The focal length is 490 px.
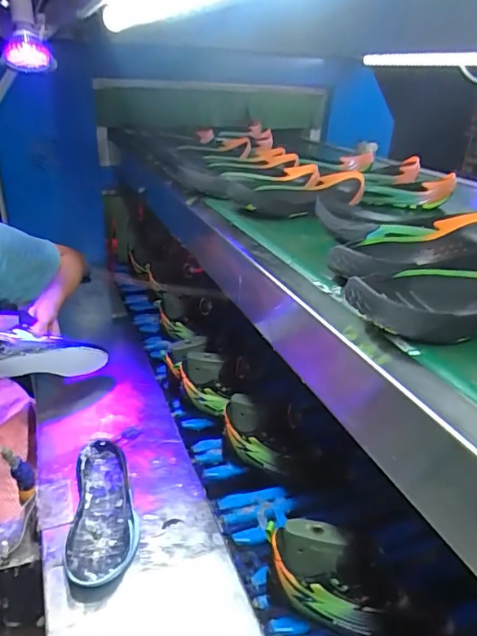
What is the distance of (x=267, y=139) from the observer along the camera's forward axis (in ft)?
4.805

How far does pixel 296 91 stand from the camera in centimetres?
189.6

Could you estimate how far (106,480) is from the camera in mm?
747

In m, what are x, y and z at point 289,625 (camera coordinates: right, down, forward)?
(0.066, 0.399, 0.614)

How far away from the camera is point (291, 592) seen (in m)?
0.593

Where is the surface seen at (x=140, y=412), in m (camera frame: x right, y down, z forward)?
(-0.191, 0.186, 0.940)

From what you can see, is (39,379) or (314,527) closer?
(314,527)

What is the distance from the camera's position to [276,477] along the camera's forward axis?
0.831 m

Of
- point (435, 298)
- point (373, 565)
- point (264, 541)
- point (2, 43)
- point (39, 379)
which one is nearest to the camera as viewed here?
point (435, 298)

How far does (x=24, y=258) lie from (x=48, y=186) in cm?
69.3

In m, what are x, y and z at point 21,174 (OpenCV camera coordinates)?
(-0.711, -0.471, 1.613)

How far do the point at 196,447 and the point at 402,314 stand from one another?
0.618m

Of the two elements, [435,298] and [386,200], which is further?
[386,200]

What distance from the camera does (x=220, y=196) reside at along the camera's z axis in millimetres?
871

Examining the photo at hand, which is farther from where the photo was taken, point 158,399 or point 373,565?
point 158,399

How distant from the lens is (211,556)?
0.655 m

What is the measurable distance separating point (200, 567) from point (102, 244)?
4.202 ft

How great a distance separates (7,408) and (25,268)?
30.4cm

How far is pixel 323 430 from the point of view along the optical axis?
0.791 metres

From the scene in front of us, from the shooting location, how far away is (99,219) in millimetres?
1693

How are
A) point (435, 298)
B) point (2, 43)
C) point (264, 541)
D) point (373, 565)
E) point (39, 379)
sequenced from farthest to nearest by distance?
point (39, 379), point (2, 43), point (264, 541), point (373, 565), point (435, 298)

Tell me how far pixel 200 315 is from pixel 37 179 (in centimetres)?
84.9

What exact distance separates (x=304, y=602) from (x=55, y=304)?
2.383 feet
